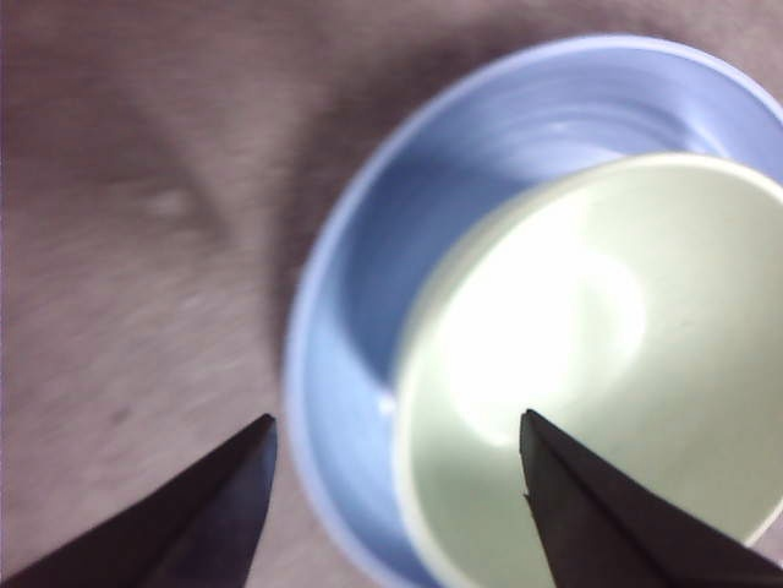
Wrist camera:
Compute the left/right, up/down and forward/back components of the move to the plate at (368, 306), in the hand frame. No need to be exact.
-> Left: 11 millimeters; up: 5 millimeters; forward: 60 millimeters
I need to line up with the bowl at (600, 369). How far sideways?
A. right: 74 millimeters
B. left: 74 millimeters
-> A
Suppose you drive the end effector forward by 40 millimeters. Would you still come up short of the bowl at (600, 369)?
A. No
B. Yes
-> B
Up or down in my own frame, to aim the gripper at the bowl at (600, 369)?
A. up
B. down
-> B
